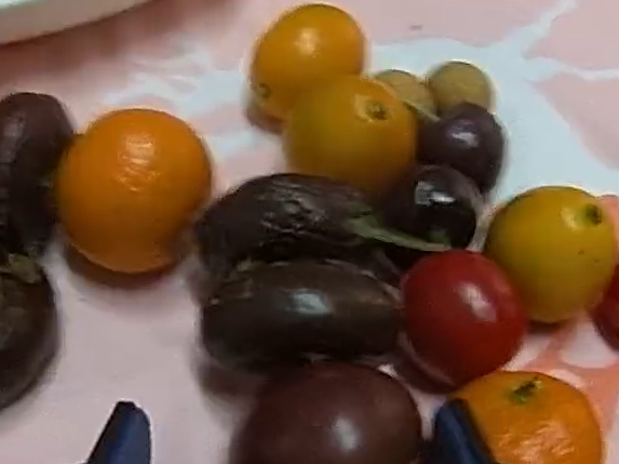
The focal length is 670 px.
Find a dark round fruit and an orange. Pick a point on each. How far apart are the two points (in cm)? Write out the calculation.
Dark round fruit: at (327, 449), depth ≈ 10.9 cm
Orange: at (135, 181), depth ≈ 14.7 cm
Gap in the image plane ≈ 6.4 cm
Depth gap = 14.7 - 10.9 = 3.8 cm
Straight-line distance = √(gap in the image plane² + depth gap²) = √(6.4² + 3.8²) = 7.4 cm
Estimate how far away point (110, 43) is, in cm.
22.7
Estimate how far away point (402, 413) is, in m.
0.117
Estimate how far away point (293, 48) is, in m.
0.190
